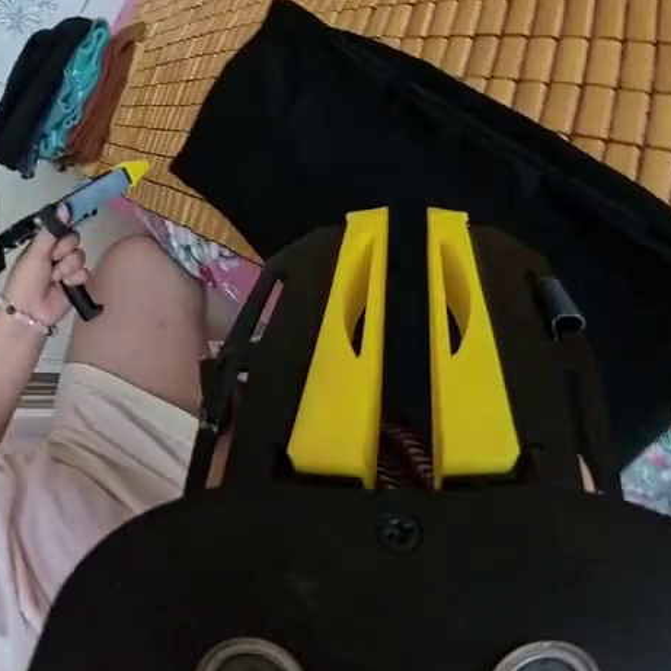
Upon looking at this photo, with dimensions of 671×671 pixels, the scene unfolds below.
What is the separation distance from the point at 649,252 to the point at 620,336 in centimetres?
6.2

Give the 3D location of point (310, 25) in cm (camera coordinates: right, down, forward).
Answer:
(-4.5, -37.7, 41.3)

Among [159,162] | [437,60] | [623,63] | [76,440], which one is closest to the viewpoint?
[623,63]

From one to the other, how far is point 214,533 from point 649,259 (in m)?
0.290

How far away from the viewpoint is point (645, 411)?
0.766ft

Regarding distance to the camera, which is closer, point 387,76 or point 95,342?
point 387,76

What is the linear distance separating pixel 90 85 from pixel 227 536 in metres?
1.041

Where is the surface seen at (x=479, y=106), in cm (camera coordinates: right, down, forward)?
(11.7, -18.4, 28.5)

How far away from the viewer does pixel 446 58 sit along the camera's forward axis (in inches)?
12.54

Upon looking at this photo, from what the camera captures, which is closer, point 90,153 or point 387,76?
point 387,76

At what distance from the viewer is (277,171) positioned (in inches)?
17.22

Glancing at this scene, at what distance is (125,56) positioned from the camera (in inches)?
30.24

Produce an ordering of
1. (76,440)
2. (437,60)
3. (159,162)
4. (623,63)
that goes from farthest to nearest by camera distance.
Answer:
(159,162) → (76,440) → (437,60) → (623,63)

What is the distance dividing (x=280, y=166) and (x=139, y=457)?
0.376m

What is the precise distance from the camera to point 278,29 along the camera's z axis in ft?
1.475

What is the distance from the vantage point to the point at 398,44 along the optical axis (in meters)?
0.351

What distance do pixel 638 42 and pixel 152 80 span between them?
88.4 centimetres

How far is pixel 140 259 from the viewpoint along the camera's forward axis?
65.1 cm

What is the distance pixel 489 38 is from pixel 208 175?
40.9cm

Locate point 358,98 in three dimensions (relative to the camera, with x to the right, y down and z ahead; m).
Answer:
(0.018, -0.235, 0.363)

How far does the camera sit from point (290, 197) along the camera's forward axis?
1.398ft

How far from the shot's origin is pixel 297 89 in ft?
1.375

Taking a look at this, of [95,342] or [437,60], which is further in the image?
[95,342]
